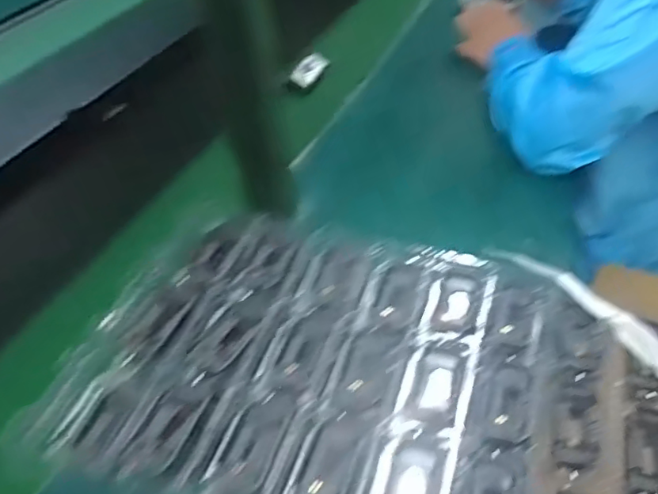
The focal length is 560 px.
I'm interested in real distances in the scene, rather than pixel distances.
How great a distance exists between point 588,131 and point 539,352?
0.310 metres

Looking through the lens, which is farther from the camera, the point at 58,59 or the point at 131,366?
the point at 58,59

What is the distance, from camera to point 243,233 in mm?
589

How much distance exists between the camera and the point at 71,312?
567 mm

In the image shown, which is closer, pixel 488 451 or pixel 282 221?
pixel 488 451

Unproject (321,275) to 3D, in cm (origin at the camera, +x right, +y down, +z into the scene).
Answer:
(-0.6, 3.0, 54.2)

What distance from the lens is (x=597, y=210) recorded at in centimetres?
83.0

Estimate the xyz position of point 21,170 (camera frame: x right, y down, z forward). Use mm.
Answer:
(-382, -88, 805)

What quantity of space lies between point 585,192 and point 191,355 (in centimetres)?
61.3

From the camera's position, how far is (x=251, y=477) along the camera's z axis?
1.353 feet

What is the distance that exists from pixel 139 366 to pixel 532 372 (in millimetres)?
329

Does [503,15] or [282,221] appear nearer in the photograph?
[282,221]

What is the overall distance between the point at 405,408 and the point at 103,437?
0.760ft

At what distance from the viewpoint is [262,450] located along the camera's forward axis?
0.422 m

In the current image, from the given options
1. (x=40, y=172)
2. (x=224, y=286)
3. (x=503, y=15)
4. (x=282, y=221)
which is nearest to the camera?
(x=224, y=286)

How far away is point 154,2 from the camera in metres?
0.972

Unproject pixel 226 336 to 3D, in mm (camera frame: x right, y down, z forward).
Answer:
(-86, 79, 499)

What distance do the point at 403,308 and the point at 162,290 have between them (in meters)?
0.218

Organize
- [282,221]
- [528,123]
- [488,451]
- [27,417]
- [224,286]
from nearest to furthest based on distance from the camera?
[488,451], [27,417], [224,286], [282,221], [528,123]

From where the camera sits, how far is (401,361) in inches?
18.76

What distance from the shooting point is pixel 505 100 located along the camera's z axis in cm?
74.2

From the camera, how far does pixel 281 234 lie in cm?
58.9

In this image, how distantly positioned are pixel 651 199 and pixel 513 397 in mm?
532
